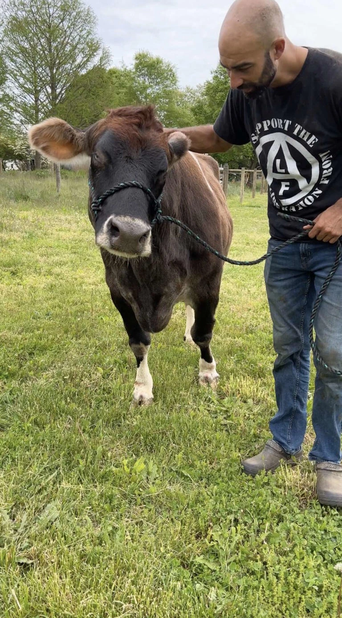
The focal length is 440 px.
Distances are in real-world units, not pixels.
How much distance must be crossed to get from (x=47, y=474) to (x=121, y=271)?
1.38 meters

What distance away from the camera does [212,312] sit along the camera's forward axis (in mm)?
3771

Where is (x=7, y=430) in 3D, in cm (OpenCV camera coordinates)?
(-112, 82, 299)

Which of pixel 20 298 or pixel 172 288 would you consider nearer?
pixel 172 288

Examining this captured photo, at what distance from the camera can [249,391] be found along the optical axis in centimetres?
360

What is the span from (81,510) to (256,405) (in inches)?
65.2

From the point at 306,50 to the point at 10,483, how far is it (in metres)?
2.72

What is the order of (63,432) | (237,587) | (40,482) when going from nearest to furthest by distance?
(237,587), (40,482), (63,432)

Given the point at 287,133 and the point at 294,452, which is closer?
the point at 287,133

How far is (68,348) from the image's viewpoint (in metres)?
4.35

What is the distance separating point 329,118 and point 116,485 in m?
2.25

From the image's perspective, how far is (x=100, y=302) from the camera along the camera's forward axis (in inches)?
225

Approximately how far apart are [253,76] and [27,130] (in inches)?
63.7

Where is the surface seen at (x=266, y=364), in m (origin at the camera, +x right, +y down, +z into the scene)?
(0.90, 0.53, 4.14)

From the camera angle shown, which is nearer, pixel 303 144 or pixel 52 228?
pixel 303 144

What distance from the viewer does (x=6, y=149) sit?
3075cm

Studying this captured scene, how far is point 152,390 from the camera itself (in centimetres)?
366

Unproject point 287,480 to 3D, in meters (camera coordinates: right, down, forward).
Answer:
(0.68, 1.01, 2.57)

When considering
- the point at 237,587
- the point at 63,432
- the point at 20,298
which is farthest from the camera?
the point at 20,298

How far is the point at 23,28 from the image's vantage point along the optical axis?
886 inches

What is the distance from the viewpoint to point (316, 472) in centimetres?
256

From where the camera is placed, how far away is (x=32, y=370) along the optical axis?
392 cm

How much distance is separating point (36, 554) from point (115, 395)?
5.33ft
